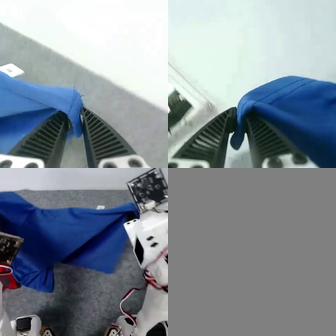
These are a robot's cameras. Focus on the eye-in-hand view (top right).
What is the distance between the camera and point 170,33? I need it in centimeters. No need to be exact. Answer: 57
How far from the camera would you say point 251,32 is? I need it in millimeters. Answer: 512
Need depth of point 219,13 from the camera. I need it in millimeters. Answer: 522
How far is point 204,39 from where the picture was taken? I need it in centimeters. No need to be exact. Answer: 55
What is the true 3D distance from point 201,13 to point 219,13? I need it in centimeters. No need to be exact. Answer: 7
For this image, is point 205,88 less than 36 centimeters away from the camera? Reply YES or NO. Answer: NO
